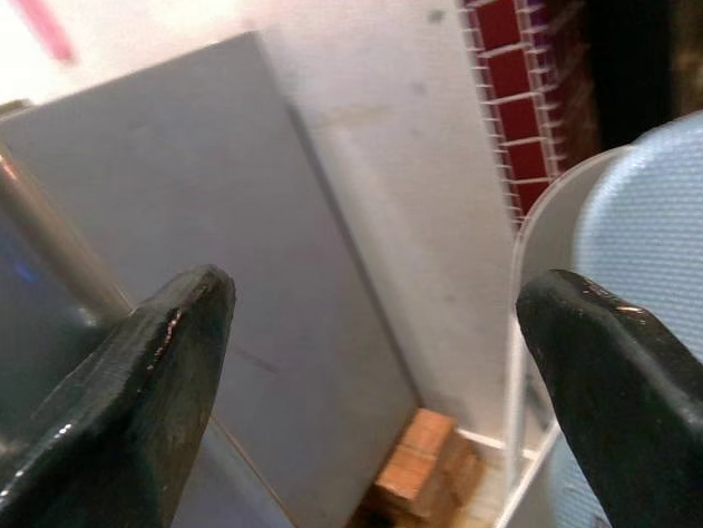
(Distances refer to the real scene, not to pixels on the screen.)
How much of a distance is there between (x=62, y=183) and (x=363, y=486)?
668 mm

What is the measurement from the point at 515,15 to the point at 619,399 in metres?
0.452

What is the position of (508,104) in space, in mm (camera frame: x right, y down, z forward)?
(163, -166, 465)

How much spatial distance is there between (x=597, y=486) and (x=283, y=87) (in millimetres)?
641

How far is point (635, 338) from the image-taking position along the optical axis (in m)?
0.067

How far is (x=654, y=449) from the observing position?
0.062m

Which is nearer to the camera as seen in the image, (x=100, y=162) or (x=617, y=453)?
(x=617, y=453)

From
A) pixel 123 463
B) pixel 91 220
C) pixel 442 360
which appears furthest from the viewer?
pixel 442 360

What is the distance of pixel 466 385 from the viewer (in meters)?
0.902

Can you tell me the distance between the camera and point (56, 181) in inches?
17.38

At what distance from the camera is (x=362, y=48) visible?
0.591 m

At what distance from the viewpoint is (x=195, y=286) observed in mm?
83

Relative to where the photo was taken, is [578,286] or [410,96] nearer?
[578,286]

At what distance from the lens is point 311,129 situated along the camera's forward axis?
67.0 cm

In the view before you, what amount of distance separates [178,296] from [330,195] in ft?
2.072

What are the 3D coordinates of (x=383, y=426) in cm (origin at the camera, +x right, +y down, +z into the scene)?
(5.9, 29.8, 83.0)

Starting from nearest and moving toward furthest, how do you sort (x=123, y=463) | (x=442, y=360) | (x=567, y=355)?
(x=123, y=463) < (x=567, y=355) < (x=442, y=360)

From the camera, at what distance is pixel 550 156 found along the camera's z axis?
0.467 m

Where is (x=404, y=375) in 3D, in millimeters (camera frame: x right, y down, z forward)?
(102, 214, 865)

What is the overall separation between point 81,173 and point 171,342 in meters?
0.472

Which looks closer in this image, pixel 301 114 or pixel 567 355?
pixel 567 355

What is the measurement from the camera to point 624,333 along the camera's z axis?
6.9 centimetres

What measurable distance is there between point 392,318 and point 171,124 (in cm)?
50.1
